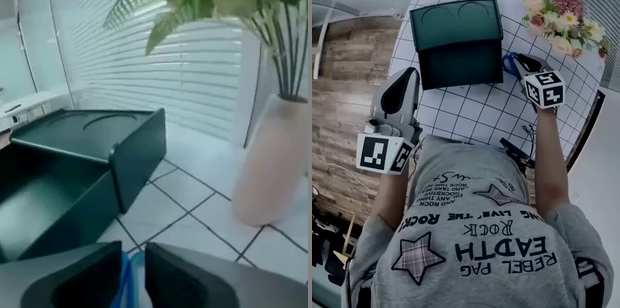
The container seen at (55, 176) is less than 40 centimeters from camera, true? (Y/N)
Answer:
Y.
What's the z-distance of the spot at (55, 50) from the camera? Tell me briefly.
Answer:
The camera is 91.8 centimeters from the spot at (55, 50).
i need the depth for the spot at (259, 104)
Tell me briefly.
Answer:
Estimated at 26.4 centimeters.
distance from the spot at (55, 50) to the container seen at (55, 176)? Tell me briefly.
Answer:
It comes to 117.4 centimeters.
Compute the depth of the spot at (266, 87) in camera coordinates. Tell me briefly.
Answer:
Maybe 24.9 centimeters.
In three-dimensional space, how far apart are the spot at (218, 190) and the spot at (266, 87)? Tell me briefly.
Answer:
Somewhere around 20.3 centimeters.
